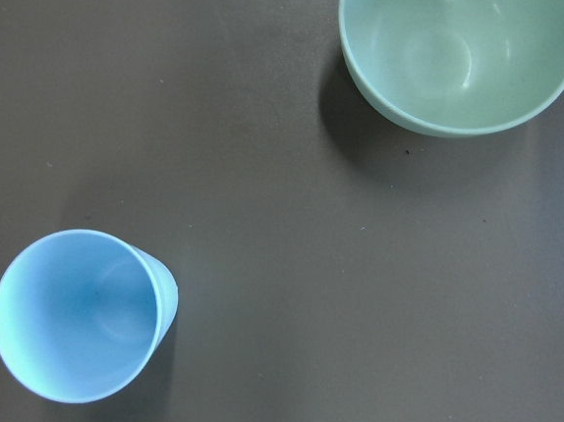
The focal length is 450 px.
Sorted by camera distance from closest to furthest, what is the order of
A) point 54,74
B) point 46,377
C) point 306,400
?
point 46,377 < point 306,400 < point 54,74

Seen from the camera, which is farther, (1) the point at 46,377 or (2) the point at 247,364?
(2) the point at 247,364

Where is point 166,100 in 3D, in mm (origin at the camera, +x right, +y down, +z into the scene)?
(-77, -74, 301)

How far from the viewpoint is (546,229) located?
29.3cm

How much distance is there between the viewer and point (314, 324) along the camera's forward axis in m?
0.285

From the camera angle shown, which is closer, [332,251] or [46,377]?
[46,377]

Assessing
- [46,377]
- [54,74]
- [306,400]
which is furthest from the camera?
[54,74]

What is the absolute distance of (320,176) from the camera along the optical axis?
0.296m

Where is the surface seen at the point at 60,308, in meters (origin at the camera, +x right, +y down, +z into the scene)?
(-0.125, 0.055, 0.254)

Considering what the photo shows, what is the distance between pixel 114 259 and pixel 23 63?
15.1 centimetres

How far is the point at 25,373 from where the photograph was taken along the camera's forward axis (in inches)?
8.06

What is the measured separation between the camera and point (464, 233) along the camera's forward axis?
0.292 metres

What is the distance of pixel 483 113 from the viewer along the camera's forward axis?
0.276 meters

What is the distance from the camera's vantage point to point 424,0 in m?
0.297

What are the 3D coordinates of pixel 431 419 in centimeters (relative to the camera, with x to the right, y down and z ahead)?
(9.1, 12.7, 27.8)

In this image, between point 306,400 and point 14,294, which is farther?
point 306,400

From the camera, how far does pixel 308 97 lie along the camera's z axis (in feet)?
0.991

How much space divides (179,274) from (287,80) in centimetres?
14.6

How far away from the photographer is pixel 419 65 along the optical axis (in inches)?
11.80

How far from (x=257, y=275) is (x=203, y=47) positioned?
0.157 m

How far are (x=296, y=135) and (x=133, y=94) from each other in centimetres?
11.3

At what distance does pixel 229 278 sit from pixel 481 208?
0.550 ft

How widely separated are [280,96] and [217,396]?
0.196 metres
